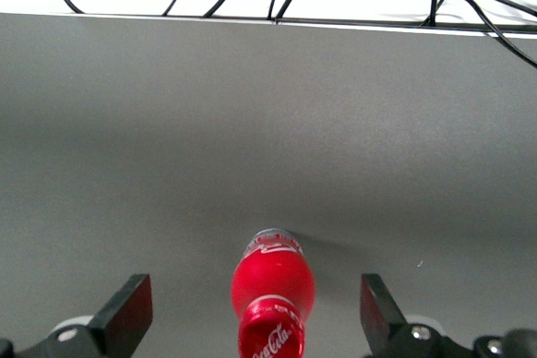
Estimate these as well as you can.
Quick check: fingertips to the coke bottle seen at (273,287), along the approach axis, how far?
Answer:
3.1 centimetres
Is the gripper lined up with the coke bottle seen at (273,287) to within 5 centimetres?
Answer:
Yep
